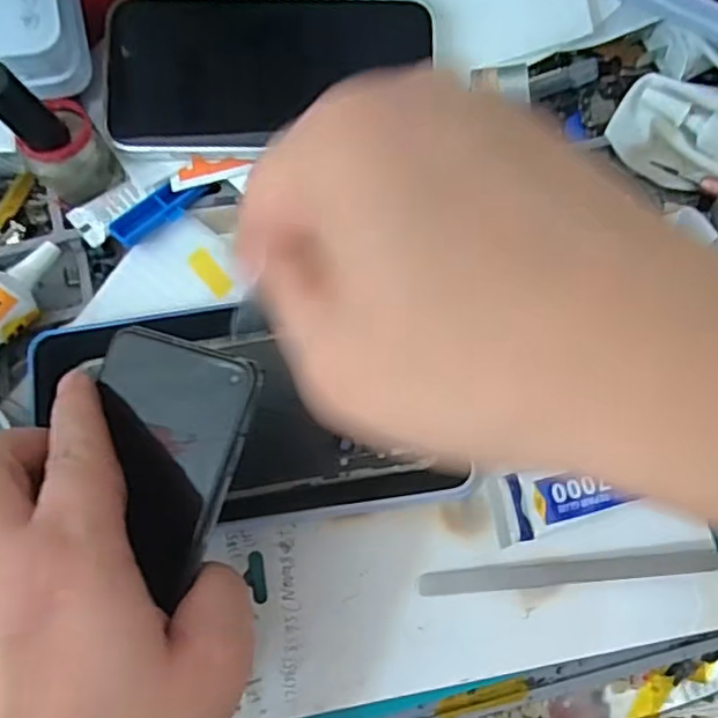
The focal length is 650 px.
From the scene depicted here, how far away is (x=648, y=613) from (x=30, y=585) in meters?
0.22

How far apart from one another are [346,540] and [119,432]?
98 millimetres

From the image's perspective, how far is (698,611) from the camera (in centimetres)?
24.2

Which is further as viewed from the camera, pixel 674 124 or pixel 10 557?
pixel 674 124

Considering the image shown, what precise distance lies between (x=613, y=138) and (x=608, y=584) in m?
0.21

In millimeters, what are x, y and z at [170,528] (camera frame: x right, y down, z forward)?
(-61, 60, 227)

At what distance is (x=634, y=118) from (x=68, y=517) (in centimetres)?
28.9

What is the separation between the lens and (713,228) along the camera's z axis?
27.9cm

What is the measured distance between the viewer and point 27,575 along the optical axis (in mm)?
193

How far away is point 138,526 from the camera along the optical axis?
0.734ft

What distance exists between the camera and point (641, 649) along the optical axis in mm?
247

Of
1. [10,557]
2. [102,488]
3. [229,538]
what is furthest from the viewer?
[229,538]

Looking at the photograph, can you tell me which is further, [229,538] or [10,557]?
[229,538]

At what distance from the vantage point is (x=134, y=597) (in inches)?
7.74

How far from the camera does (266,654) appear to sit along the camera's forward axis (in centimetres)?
26.8

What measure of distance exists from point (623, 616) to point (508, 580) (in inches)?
2.01

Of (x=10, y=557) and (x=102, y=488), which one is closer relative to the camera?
(x=10, y=557)

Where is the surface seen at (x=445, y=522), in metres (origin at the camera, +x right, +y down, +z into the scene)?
(0.040, 0.072, 0.272)

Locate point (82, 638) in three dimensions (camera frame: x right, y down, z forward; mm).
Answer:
(-73, 78, 184)

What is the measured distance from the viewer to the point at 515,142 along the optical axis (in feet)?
0.42

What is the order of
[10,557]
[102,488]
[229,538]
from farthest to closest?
[229,538] → [102,488] → [10,557]

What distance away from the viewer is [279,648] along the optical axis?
0.27m

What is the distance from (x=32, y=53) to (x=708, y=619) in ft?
1.19
